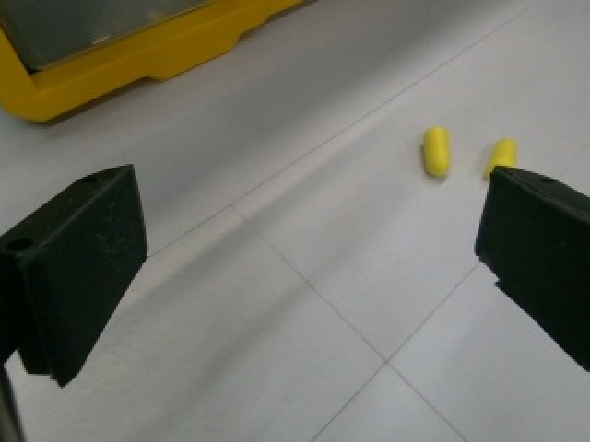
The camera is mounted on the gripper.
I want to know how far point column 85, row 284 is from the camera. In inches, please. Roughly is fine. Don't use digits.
Three inches

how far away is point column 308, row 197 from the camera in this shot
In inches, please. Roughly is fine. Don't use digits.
Seven inches

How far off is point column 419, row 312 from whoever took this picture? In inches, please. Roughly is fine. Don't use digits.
Six inches

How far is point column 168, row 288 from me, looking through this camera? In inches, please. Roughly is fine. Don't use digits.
Six inches

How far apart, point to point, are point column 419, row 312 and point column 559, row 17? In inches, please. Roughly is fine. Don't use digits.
Ten inches

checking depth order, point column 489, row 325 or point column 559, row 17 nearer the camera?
Point column 489, row 325

